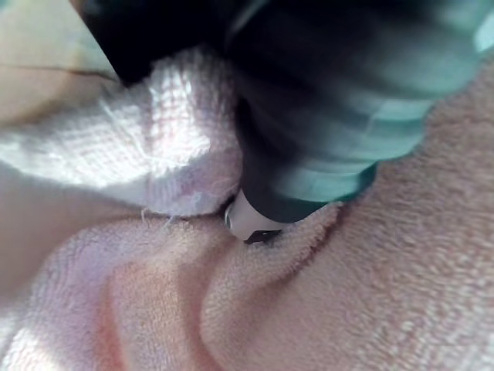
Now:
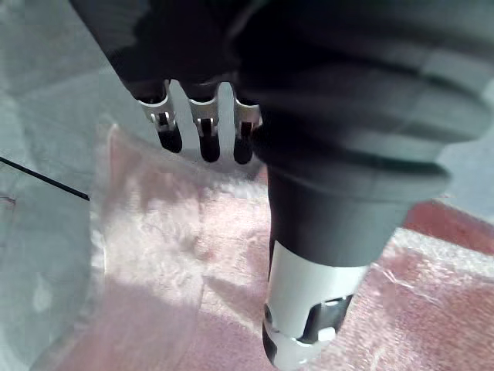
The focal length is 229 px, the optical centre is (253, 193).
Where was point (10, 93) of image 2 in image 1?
out of view
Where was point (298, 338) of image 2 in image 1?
moved
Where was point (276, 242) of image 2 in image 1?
on the gripper
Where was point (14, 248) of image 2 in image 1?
out of view
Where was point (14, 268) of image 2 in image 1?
out of view
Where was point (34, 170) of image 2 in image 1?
out of view
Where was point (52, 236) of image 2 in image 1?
out of view
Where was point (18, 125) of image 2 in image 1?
out of view
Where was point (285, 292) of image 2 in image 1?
moved
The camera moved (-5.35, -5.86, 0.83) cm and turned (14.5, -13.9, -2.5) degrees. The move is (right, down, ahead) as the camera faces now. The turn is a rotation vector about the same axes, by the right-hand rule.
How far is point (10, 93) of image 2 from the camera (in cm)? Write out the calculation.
Same point in image 1: out of view, so can't triangulate
Depth ≈ 24.9 cm
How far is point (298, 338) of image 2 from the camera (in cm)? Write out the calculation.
Same point in image 1: it moved, so can't triangulate
Depth ≈ 7.5 cm
